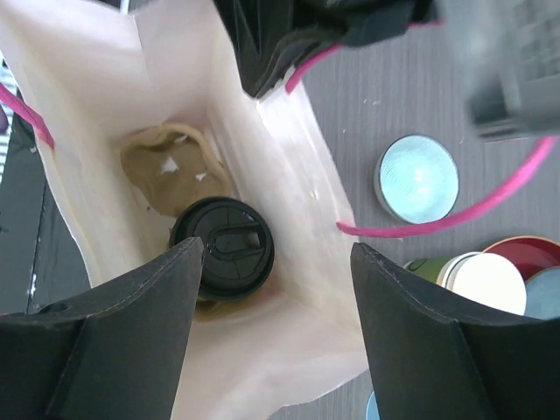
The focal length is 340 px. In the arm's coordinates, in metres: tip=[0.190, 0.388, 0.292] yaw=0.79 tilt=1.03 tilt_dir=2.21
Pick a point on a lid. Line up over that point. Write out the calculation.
Lid: at (236, 236)
Spot straight below the gripper: (236, 253)
Error right in the image ≈ 0.001 m
Error up in the image ≈ 0.015 m
Image right, in the arm's axes = (cos(yaw), sin(yaw)) = (cos(0.79), sin(0.79)) = (0.704, 0.710)
Image up, in the arm's axes = (-sin(yaw), cos(yaw)) = (-0.710, 0.704)
Move = error right × image right + error up × image up = 0.001 × (0.704, 0.710) + 0.015 × (-0.710, 0.704) = (-0.010, 0.011) m
New position = tip + move = (0.190, 0.388) + (-0.010, 0.011) = (0.180, 0.399) m
Distance to move = √((-0.010)² + 0.011²) = 0.015 m
Already lined up (within 0.02 m)? 0.015 < 0.02, so yes
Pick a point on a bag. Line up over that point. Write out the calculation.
Bag: at (106, 74)
Spot straight below the gripper: (236, 253)
Error right in the image ≈ -0.099 m
Error up in the image ≈ 0.123 m
Image right, in the arm's axes = (cos(yaw), sin(yaw)) = (cos(0.79), sin(0.79)) = (0.704, 0.710)
Image up, in the arm's axes = (-sin(yaw), cos(yaw)) = (-0.710, 0.704)
Move = error right × image right + error up × image up = -0.099 × (0.704, 0.710) + 0.123 × (-0.710, 0.704) = (-0.157, 0.016) m
New position = tip + move = (0.190, 0.388) + (-0.157, 0.016) = (0.033, 0.404) m
Distance to move = √((-0.157)² + 0.016²) = 0.158 m
Already lined up (within 0.02 m)? 0.158 ≥ 0.02, so no
